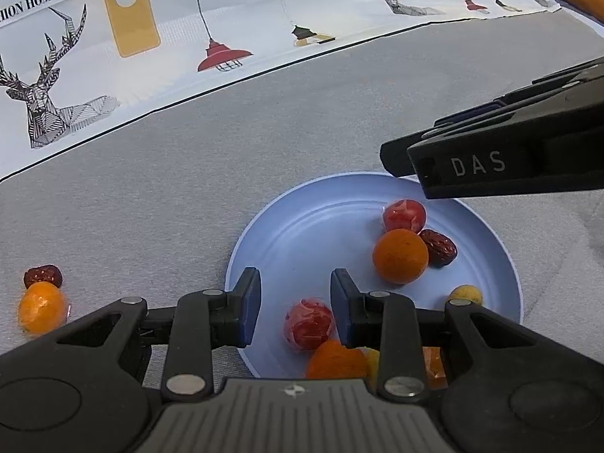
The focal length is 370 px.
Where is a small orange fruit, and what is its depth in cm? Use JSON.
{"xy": [401, 258], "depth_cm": 24.1}
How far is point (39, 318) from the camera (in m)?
0.20
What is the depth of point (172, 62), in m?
0.47
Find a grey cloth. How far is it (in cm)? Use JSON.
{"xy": [146, 210], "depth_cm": 30.2}
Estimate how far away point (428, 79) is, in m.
0.46
